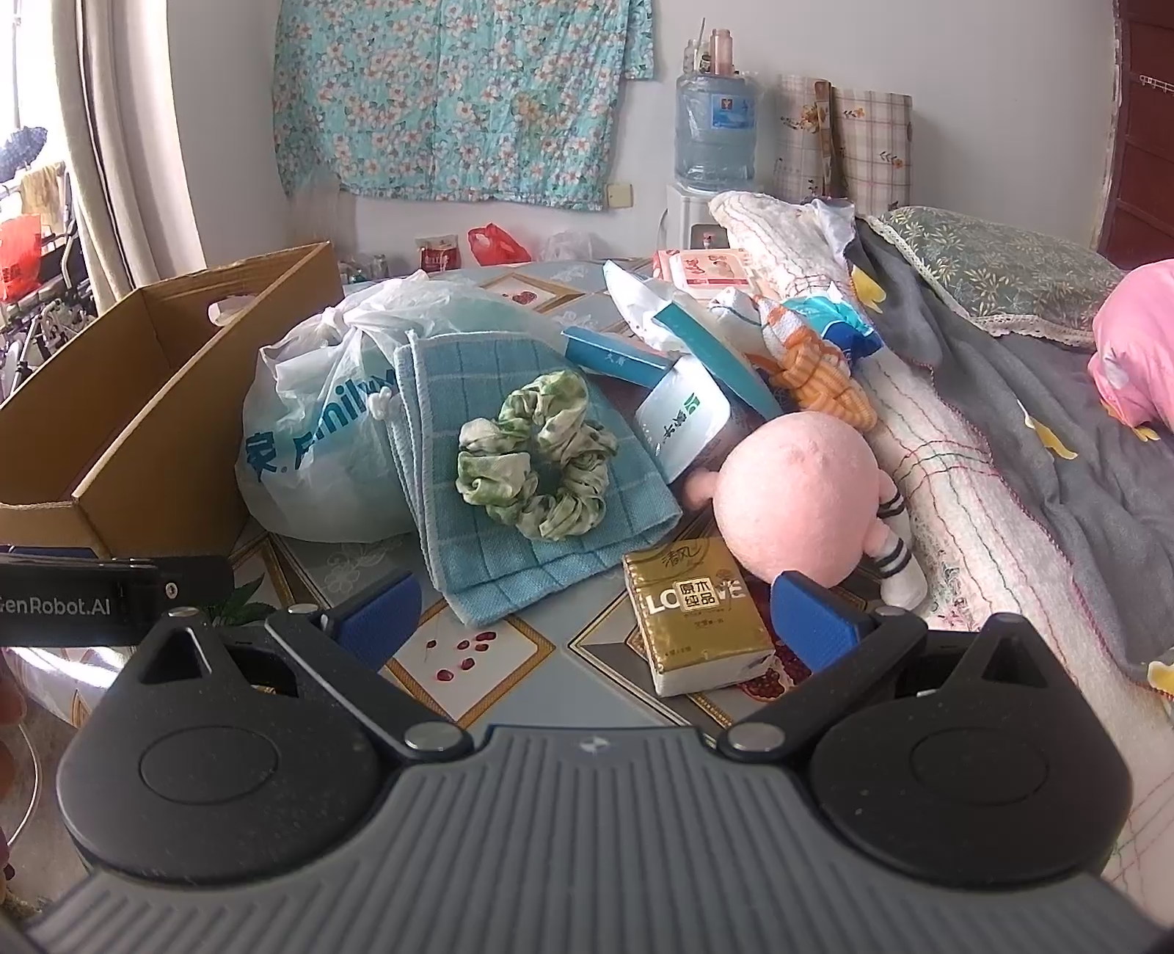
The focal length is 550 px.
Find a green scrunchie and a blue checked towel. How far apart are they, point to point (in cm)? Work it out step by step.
Green scrunchie: at (495, 475), depth ≈ 27.7 cm
Blue checked towel: at (519, 571), depth ≈ 29.6 cm
Gap in the image plane ≈ 5.4 cm
Depth gap = 29.6 - 27.7 = 1.9 cm
Straight-line distance = √(gap in the image plane² + depth gap²) = √(5.4² + 1.9²) = 5.7 cm
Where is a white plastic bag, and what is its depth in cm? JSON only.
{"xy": [315, 465], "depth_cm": 27.1}
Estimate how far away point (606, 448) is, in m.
0.314
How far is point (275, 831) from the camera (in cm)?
3.8
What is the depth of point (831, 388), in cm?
31.6
